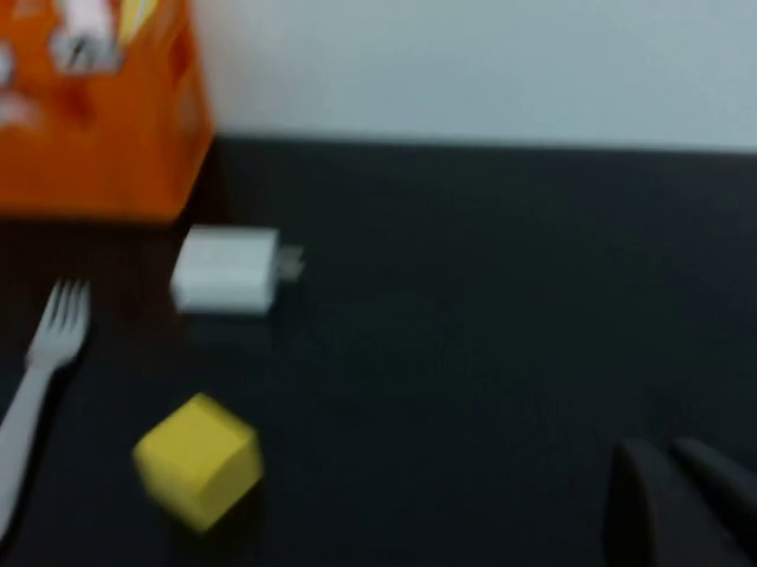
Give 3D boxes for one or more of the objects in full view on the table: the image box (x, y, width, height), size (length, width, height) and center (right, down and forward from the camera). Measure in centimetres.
- yellow cube: [134, 395, 129, 137]; [3.8, 3.8, 3.6]; [-7.6, 8.1, 31.1] cm

